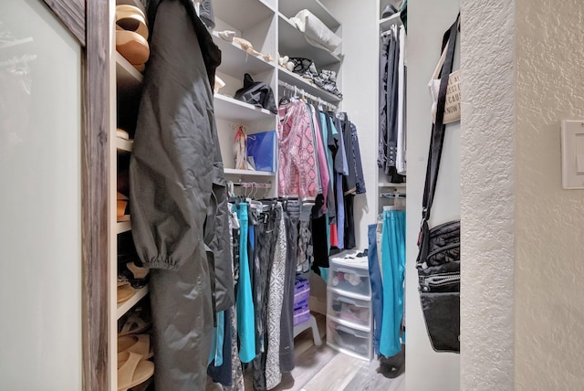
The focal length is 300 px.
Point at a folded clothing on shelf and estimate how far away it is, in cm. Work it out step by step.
Position in the image: (316, 31)
Edge pixels: (296, 15), (336, 47)
Size in the image = sqrt((336 - 296)**2 + (47 - 15)**2) = 51 px
Actual size ~ 34.8 cm
Depth = focal length * actual size / size in the image = 300 * 34.8 / 51 = 204.7 cm
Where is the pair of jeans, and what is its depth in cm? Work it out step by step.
Position in the image: (289, 285)
Edge pixels: (286, 371), (293, 201)
Size in the image = sqrt((293 - 286)**2 + (371 - 201)**2) = 170 px
Actual size ~ 96.8 cm
Depth = focal length * actual size / size in the image = 300 * 96.8 / 170 = 170.8 cm
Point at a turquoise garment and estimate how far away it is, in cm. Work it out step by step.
Position in the image: (245, 294)
Edge pixels: (242, 203), (247, 362)
Size in the image = sqrt((247 - 242)**2 + (362 - 203)**2) = 159 px
Actual size ~ 77.7 cm
Depth = focal length * actual size / size in the image = 300 * 77.7 / 159 = 146.6 cm
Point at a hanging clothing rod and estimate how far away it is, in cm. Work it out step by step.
Position in the image: (307, 94)
Edge pixels: (278, 81), (336, 108)
Size in the image = sqrt((336 - 278)**2 + (108 - 81)**2) = 64 px
Actual size ~ 42.5 cm
Depth = focal length * actual size / size in the image = 300 * 42.5 / 64 = 199.2 cm
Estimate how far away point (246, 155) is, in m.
1.917
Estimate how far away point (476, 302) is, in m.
0.723
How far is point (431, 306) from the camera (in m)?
0.991
